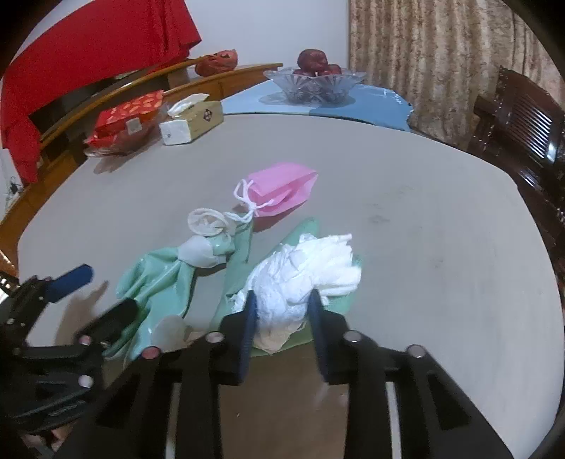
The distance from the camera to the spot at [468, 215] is 0.189m.
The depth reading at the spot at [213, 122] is 0.395m.
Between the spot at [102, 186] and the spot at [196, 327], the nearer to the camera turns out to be the spot at [196, 327].
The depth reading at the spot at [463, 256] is 0.156m.
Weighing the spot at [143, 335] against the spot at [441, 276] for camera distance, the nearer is the spot at [143, 335].
